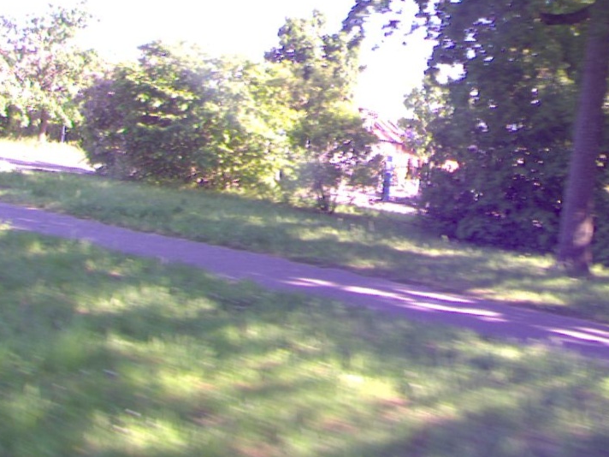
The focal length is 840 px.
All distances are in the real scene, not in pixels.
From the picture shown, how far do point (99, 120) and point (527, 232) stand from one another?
1246cm

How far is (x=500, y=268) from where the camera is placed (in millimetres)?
11701

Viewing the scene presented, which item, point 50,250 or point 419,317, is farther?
point 50,250

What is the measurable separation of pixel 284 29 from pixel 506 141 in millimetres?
14895

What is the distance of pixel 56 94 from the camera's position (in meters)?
38.6

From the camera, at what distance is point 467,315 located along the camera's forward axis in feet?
28.7

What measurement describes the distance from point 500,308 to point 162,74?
13813 mm

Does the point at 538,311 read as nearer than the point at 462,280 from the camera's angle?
Yes

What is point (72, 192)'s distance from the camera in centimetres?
1750

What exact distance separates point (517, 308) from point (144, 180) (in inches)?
560

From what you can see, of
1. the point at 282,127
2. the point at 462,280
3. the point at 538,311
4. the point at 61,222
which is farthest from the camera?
the point at 282,127

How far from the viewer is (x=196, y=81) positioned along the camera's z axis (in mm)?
21228

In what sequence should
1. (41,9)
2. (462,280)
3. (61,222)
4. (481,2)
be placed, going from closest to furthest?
(462,280)
(481,2)
(61,222)
(41,9)

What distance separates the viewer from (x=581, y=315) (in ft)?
30.1

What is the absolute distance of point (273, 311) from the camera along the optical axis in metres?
7.26

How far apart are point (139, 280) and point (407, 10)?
848 centimetres

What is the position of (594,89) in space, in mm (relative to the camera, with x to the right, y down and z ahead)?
(4038, -1865, 11339)

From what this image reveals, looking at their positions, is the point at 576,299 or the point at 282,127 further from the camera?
the point at 282,127

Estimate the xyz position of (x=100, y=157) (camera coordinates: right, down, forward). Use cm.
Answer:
(-549, -187, 2381)

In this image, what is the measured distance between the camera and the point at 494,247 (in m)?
16.2

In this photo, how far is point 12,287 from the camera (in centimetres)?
727

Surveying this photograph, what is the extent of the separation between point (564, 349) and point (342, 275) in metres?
3.95

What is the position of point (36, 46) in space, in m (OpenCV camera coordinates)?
(-11.16, -7.42, 36.74)
